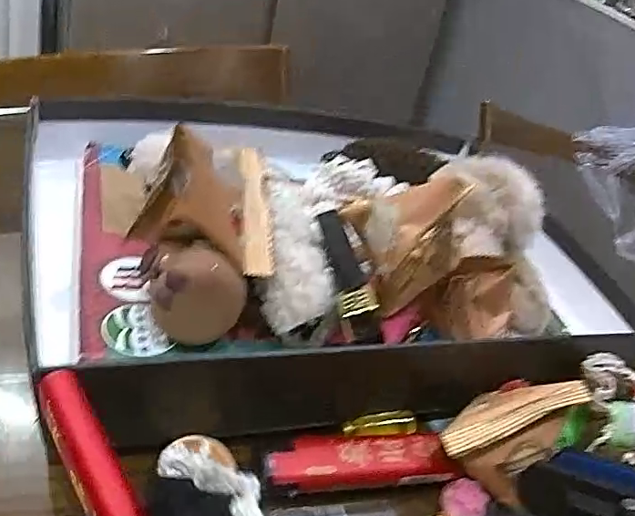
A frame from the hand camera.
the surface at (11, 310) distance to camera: 20.6 centimetres.
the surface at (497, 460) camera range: 18.2 centimetres.
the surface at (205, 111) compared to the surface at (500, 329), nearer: The surface at (500, 329).
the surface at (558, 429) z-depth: 18.5 centimetres.
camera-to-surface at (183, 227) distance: 19.8 centimetres.
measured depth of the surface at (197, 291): 18.6 centimetres.
